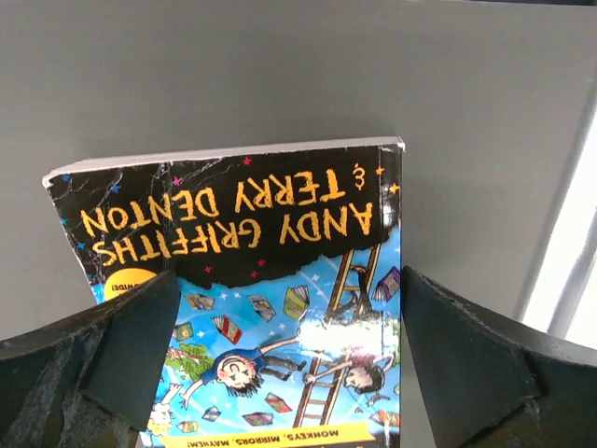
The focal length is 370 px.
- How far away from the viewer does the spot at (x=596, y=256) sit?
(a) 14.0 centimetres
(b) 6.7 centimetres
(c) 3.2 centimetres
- a
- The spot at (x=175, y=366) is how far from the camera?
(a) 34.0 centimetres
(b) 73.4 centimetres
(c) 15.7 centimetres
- c
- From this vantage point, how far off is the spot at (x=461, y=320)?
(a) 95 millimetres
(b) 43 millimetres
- a
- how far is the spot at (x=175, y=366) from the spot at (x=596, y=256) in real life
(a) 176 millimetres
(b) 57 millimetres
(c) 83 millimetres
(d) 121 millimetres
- a
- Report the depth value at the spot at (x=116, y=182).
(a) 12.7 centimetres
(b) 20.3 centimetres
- a
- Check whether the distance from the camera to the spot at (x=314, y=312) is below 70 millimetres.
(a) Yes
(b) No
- b
